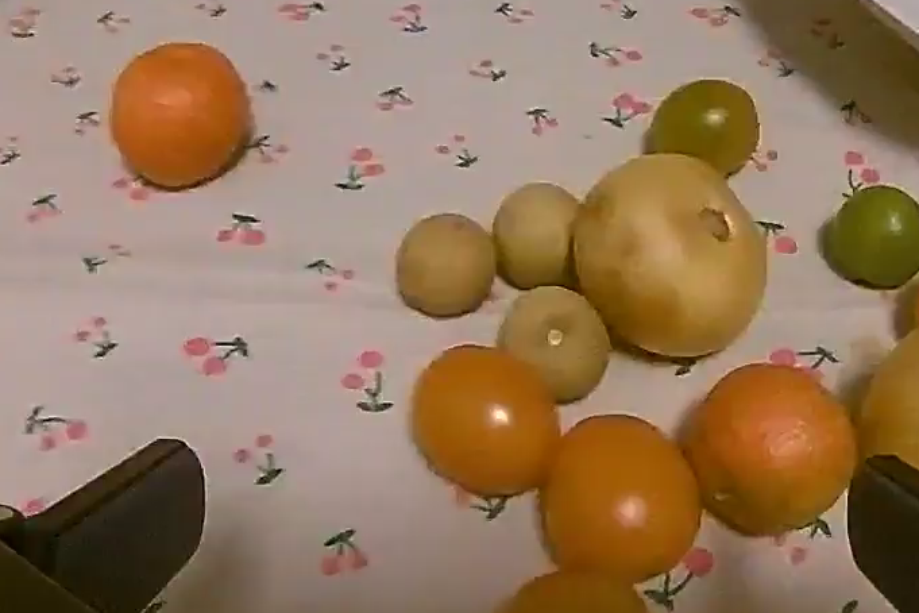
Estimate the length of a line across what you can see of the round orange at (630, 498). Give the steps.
Real size: about 3.3 cm
Edges: (544, 480), (700, 514)
Size in the image = sqrt((700 - 544)^2 + (514 - 480)^2) = 160 px
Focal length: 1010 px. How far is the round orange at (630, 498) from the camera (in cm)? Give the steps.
Depth = focal length * real size / size in the image = 1010 * 3.3 / 160 = 20.8 cm
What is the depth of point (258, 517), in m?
0.215
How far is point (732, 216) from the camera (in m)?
0.239
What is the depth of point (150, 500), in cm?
11.7
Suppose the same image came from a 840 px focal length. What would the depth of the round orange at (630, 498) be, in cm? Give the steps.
Depth = focal length * real size / size in the image = 840 * 3.3 / 160 = 17.3 cm
